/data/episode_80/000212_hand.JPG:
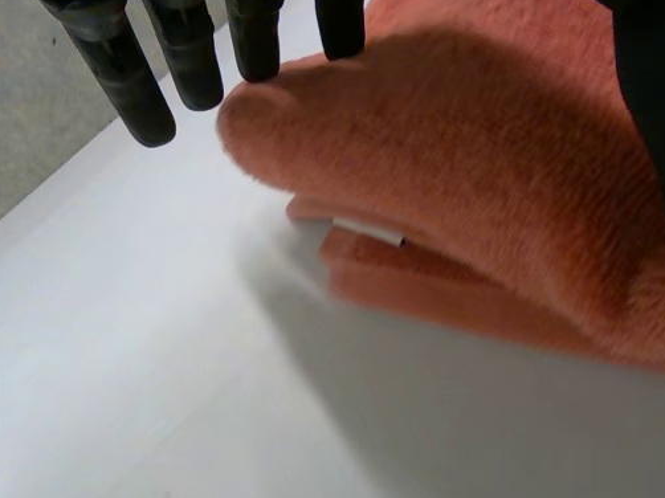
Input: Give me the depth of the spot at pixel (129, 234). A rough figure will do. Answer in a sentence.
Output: The camera is separated from the spot at pixel (129, 234) by 0.35 meters.
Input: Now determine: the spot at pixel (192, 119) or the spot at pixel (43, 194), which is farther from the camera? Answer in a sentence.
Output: In this photo, of the spot at pixel (192, 119) and the spot at pixel (43, 194), the more distant one is the spot at pixel (43, 194).
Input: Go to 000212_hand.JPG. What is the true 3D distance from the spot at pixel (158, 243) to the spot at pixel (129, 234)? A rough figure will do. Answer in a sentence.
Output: The Euclidean distance from the spot at pixel (158, 243) to the spot at pixel (129, 234) measures 0.05 meters.
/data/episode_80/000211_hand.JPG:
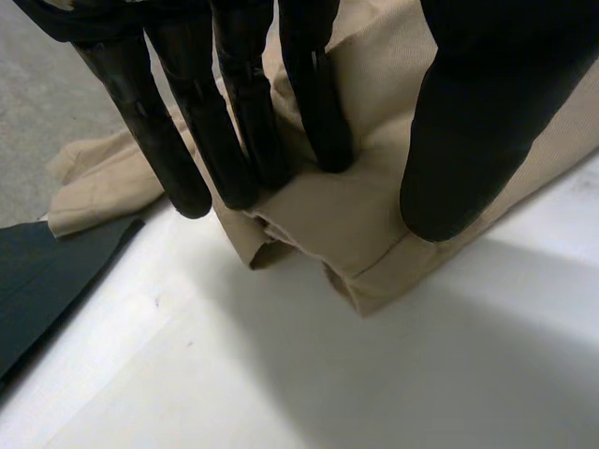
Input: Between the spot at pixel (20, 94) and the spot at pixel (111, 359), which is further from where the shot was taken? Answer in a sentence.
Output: Seen from the camera, of the spot at pixel (111, 359) and the spot at pixel (20, 94) the further one is the spot at pixel (20, 94).
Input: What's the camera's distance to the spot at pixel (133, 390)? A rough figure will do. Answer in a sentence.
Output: The camera is separated from the spot at pixel (133, 390) by 0.15 meters.
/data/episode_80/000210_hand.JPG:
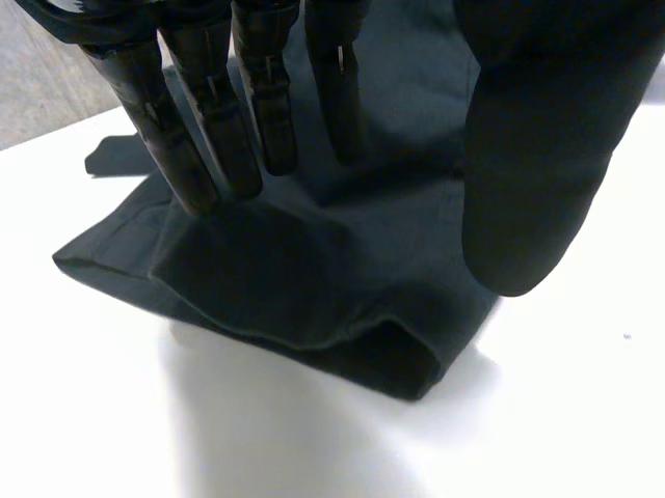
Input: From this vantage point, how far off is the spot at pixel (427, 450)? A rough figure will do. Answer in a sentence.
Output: The spot at pixel (427, 450) lies at roughly 0.23 meters from the camera.
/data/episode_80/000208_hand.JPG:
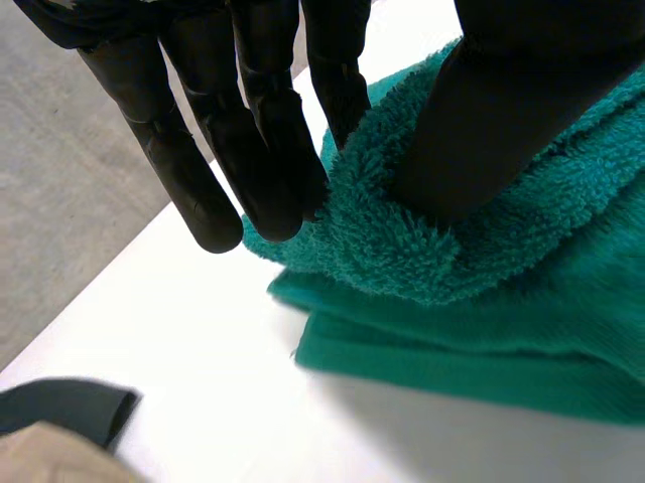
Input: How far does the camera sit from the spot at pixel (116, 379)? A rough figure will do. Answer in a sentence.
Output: From the viewpoint of this photo, the spot at pixel (116, 379) is 0.33 meters away.
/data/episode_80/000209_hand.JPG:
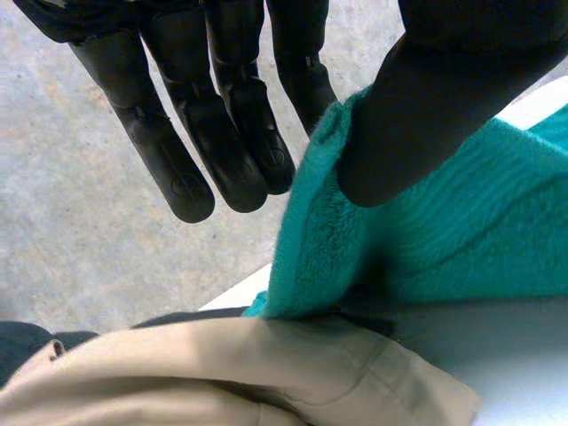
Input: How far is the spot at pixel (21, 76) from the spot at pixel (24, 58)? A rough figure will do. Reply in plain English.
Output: Straight-line distance, the spot at pixel (21, 76) to the spot at pixel (24, 58): 0.03 meters.
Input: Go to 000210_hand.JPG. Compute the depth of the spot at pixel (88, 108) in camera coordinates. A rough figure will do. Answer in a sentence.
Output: The spot at pixel (88, 108) has a depth from the camera of 0.66 meters.
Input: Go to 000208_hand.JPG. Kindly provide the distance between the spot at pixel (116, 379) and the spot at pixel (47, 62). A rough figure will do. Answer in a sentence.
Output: The distance of the spot at pixel (116, 379) from the spot at pixel (47, 62) is about 0.48 meters.
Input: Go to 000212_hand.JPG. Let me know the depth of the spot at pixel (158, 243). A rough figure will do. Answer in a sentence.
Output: The spot at pixel (158, 243) sits 0.32 meters from the camera.
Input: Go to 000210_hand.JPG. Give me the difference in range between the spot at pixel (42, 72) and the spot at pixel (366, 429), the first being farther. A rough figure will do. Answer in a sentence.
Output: Taking the spot at pixel (366, 429) as the reference, the spot at pixel (42, 72) is farther away by 0.36 meters.
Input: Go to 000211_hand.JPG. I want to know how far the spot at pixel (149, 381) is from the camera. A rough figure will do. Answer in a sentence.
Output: Seen from the camera, the spot at pixel (149, 381) lies at a depth of 0.15 meters.
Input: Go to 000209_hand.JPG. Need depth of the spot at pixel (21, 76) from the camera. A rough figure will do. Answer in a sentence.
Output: By my estimate, the spot at pixel (21, 76) is 0.55 meters from the camera.
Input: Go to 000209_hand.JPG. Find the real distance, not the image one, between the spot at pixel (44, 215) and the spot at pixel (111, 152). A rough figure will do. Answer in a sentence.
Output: The spot at pixel (44, 215) and the spot at pixel (111, 152) are 0.15 meters apart.
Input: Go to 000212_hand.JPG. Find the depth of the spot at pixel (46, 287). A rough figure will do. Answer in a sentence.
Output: The spot at pixel (46, 287) lies at roughly 0.37 meters from the camera.
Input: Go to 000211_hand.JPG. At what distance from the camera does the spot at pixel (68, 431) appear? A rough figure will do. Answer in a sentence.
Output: The range from the camera to the spot at pixel (68, 431) is 0.15 meters.
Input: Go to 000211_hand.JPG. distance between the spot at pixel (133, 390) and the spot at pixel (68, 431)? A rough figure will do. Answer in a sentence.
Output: Between the spot at pixel (133, 390) and the spot at pixel (68, 431), the distance is 0.03 meters.
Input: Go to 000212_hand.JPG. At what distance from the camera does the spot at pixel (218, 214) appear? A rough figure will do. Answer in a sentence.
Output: The depth of the spot at pixel (218, 214) is 0.30 meters.
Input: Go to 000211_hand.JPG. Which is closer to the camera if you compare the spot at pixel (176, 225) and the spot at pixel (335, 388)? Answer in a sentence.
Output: Weighing the spot at pixel (176, 225) against the spot at pixel (335, 388) for camera distance, the nearer is the spot at pixel (335, 388).
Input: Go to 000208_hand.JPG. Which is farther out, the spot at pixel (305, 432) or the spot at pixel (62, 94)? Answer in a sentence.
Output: Depth comparison of the spot at pixel (305, 432) and the spot at pixel (62, 94): the farther is the spot at pixel (62, 94).
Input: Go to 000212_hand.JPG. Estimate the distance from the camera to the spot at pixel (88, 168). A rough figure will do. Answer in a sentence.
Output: The estimated depth of the spot at pixel (88, 168) from the camera is 0.55 meters.
